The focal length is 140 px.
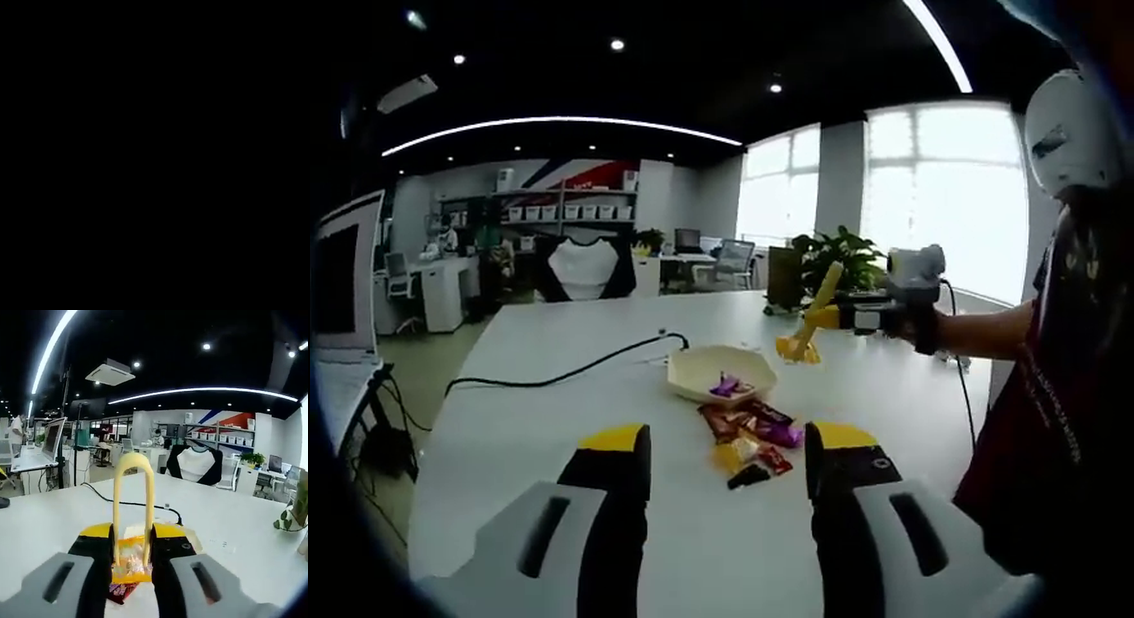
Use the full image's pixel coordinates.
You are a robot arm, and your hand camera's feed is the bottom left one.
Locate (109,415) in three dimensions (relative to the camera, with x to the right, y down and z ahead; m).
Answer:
(-1.902, -2.113, 5.419)

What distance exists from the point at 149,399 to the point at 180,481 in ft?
16.944

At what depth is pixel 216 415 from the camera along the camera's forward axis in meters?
4.561

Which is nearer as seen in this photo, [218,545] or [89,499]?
[218,545]

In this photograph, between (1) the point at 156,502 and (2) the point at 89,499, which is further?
(1) the point at 156,502

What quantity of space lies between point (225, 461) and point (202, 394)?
10.904 ft

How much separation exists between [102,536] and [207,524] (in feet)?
1.516

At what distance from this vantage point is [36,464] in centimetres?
48.0

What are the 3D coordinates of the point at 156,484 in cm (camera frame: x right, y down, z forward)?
(1.9, 12.9, 83.6)

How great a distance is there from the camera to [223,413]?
14.282 feet

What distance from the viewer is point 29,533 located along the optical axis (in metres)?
0.212

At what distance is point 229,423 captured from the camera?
4237 mm

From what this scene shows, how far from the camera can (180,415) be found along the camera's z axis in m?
5.303

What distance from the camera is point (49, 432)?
661 mm

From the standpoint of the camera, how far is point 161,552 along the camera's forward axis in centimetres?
6.6

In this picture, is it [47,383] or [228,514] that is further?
[47,383]

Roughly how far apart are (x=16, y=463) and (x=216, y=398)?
17.818ft
